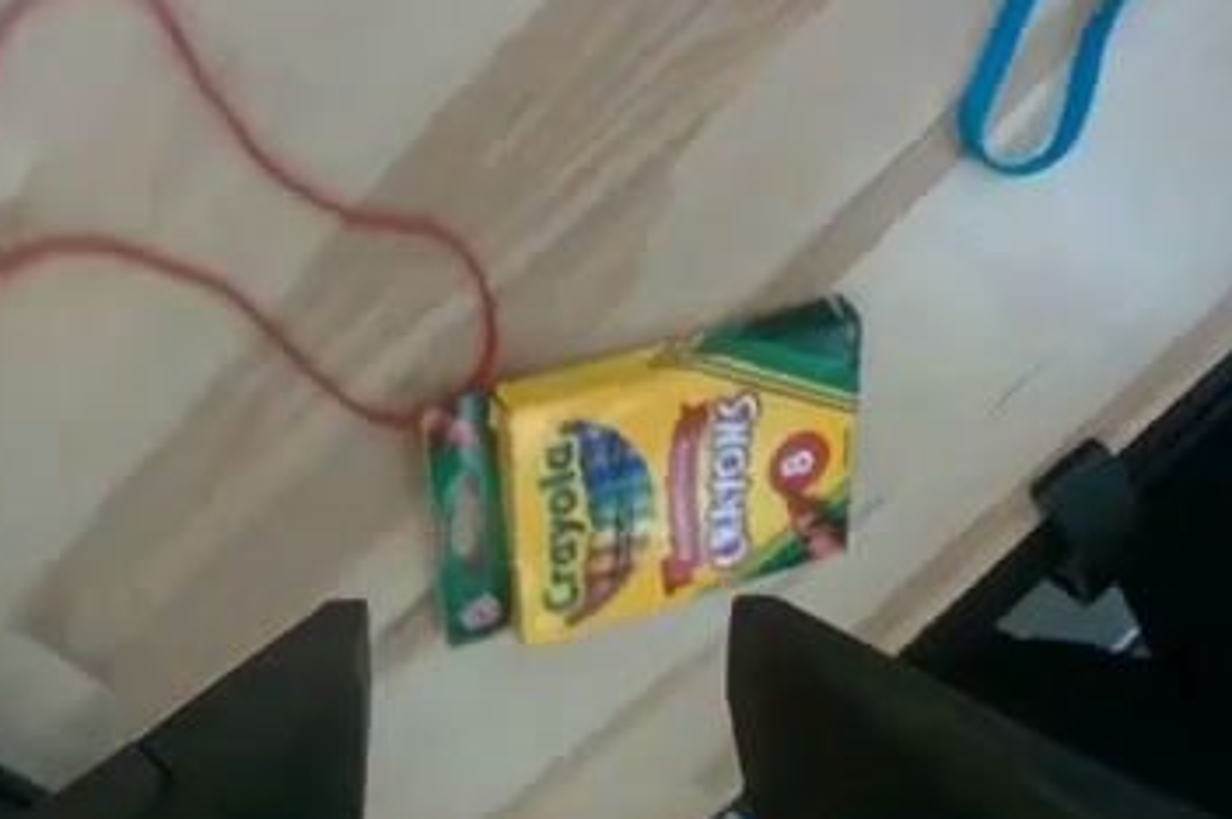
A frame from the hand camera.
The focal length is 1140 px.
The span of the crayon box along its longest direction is 0.114 meters.
